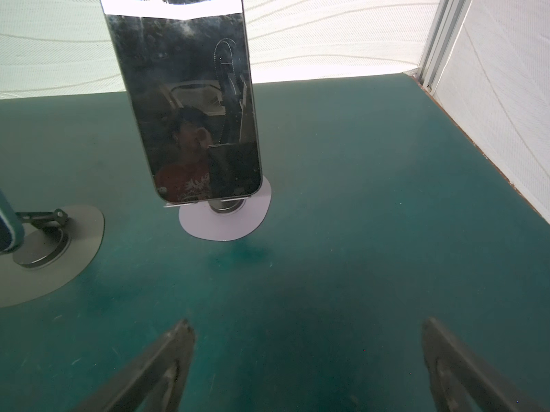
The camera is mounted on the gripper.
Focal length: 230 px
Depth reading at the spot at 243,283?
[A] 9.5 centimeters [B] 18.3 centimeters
B
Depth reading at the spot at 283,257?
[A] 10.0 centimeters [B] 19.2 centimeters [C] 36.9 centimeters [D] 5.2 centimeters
B
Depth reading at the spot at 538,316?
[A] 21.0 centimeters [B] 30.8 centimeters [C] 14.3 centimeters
C
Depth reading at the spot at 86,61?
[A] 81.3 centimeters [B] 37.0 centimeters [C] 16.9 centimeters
B
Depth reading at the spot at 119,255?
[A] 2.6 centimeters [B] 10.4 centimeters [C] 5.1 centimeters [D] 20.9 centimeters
D
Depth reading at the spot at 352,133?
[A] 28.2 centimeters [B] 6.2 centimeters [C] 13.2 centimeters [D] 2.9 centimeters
A
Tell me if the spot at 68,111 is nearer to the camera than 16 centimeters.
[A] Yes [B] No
B
